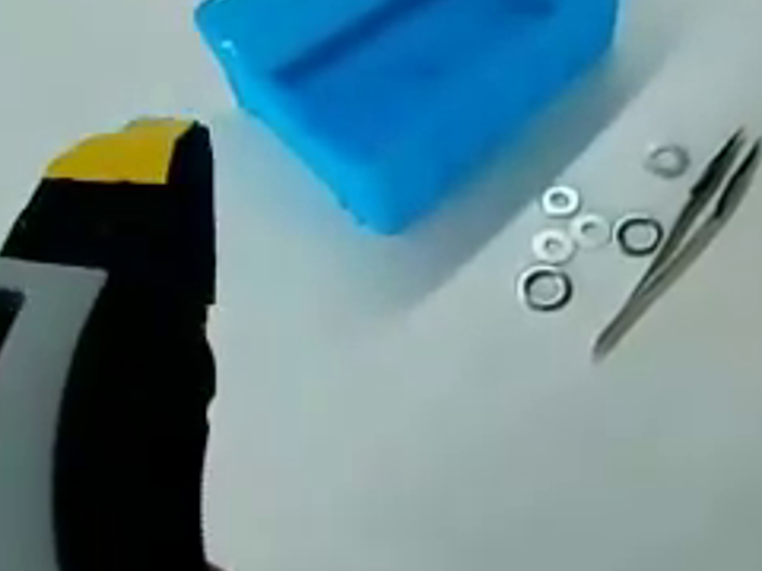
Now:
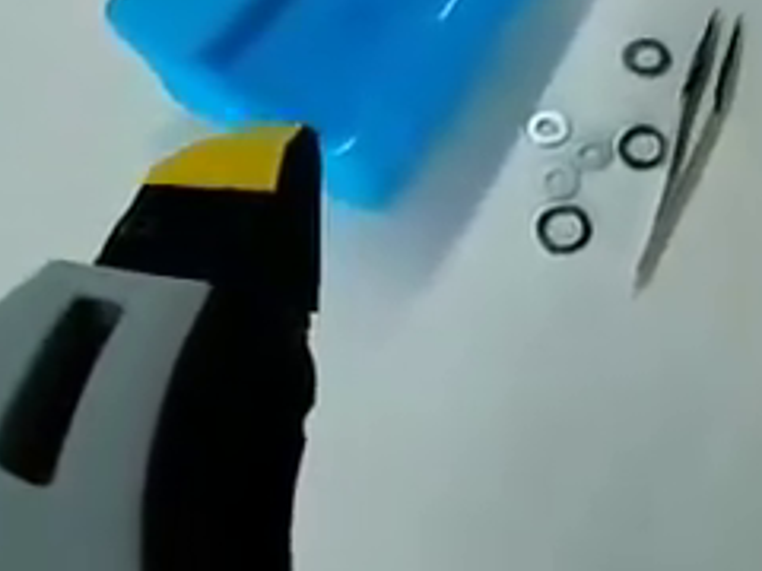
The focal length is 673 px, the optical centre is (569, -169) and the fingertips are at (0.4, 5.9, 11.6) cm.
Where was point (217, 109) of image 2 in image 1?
[277, 122]
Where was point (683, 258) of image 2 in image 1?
[648, 338]
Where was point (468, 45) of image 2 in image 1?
[507, 114]
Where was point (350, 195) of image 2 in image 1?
[372, 219]
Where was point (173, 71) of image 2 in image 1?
[245, 81]
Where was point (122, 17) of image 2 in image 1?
[208, 24]
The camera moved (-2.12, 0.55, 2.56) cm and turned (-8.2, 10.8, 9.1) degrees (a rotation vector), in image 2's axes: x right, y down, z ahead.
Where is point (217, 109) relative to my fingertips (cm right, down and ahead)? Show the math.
Match in image 1: (277, 122)
Lens distortion: too large to triangulate
Depth ≈ 18.5 cm
Right of the camera ≈ -11.5 cm
Down from the camera ≈ 9.1 cm
Offset = (right, down, depth) − fingertips = (-11.5, 9.1, 18.5) − (0.4, 5.9, 11.6) = (-11.9, 3.2, 6.9) cm
Between the fingers? no
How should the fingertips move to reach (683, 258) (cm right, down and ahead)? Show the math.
Match in image 1: (648, 338)
Lens distortion: too large to triangulate
Depth ≈ 18.0 cm
Right of the camera ≈ 3.6 cm
Down from the camera ≈ 13.6 cm
Offset = (right, down, depth) − fingertips = (3.6, 13.6, 18.0) − (0.4, 5.9, 11.6) = (3.2, 7.7, 6.4) cm
Between the fingers? no
